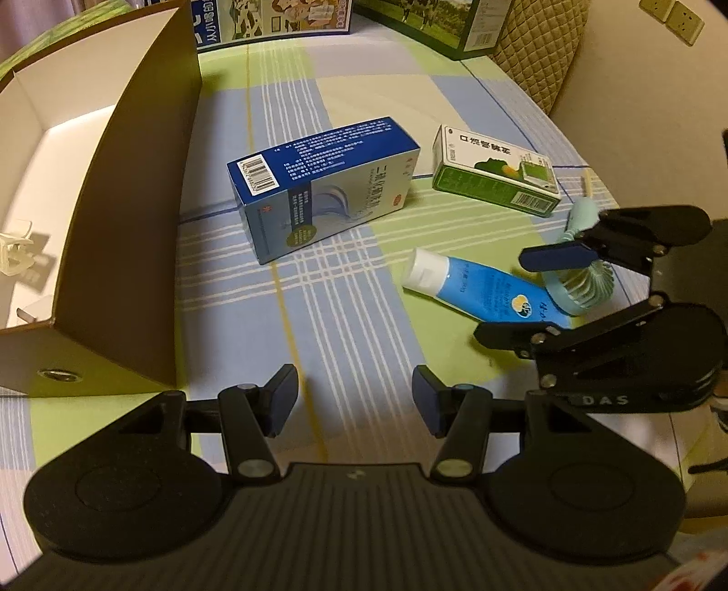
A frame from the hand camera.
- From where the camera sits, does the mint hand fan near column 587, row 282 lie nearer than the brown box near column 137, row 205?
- no
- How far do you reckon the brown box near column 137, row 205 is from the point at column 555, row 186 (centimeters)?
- about 32.3 centimeters
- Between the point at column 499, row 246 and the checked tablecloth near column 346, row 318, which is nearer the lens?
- the checked tablecloth near column 346, row 318
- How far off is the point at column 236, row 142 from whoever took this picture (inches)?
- about 10.9 inches
